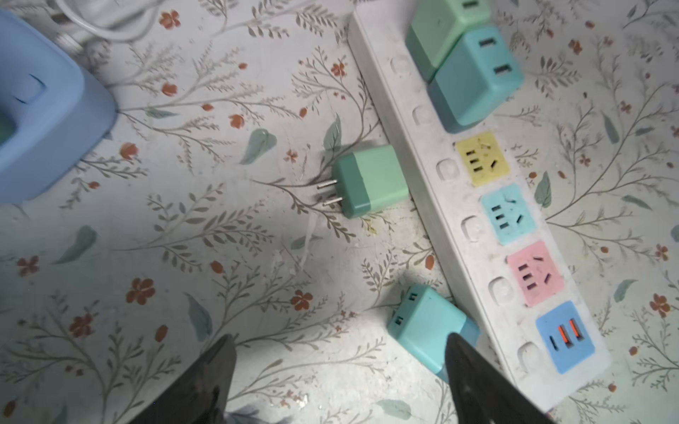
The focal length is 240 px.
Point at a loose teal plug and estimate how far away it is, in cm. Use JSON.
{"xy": [423, 330], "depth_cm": 15.2}
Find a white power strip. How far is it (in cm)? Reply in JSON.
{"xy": [415, 154], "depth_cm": 17.3}
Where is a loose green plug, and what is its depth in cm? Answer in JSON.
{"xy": [367, 181], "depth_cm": 16.5}
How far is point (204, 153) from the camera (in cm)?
18.0
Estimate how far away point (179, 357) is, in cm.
15.3
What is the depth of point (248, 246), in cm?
17.1
